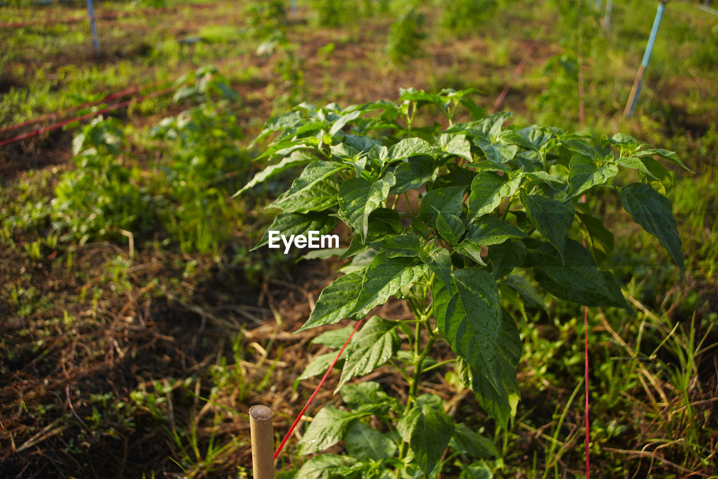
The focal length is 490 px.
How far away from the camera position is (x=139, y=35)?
586cm

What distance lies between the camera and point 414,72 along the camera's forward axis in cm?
535

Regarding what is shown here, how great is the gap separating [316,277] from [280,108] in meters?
1.48

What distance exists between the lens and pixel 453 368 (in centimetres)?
218

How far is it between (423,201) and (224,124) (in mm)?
2567

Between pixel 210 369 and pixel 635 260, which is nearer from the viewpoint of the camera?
pixel 210 369

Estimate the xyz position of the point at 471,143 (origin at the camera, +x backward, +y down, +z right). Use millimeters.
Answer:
(-1258, -247, 290)

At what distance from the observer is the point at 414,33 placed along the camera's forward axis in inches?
196

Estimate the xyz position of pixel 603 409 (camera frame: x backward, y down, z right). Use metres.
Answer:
(-1.91, 0.67, 0.96)

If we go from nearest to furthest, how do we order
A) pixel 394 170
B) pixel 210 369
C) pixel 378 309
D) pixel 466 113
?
pixel 394 170 < pixel 210 369 < pixel 378 309 < pixel 466 113

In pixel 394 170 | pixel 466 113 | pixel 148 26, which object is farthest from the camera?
pixel 148 26

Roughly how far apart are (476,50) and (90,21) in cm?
447

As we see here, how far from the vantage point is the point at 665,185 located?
117 centimetres

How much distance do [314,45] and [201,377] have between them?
5065 millimetres

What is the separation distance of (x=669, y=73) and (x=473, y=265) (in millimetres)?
5280

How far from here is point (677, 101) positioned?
14.9ft

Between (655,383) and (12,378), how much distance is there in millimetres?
2509

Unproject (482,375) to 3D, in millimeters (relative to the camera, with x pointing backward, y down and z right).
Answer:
(-1237, 346, 314)

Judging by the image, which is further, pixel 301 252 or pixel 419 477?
pixel 301 252

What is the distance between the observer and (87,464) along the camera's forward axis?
1699 millimetres

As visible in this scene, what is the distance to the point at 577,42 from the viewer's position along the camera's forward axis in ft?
15.5

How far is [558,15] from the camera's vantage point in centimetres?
798
